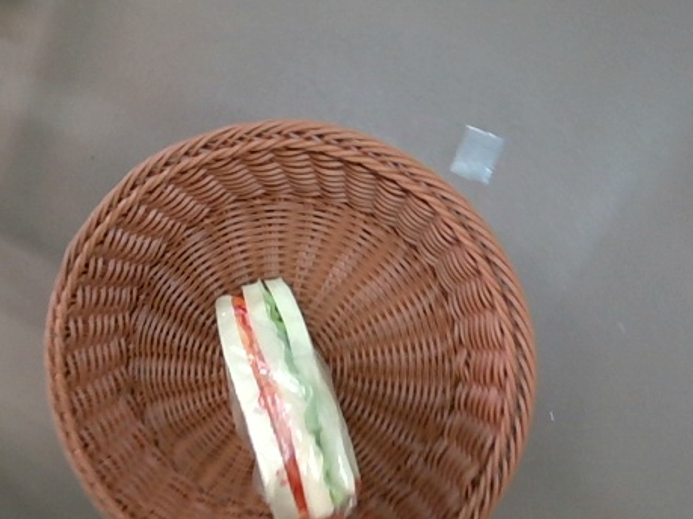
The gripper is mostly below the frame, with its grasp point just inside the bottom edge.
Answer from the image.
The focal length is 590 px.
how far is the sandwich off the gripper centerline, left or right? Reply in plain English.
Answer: 0.8 cm right to line up with the sandwich.
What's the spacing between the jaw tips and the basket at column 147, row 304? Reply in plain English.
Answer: It measures 25.8 cm.
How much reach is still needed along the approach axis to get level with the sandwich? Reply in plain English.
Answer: The sandwich is 14.6 cm ahead.
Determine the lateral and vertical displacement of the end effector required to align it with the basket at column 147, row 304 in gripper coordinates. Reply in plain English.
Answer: Go 8.6 cm left and 3.0 cm up.
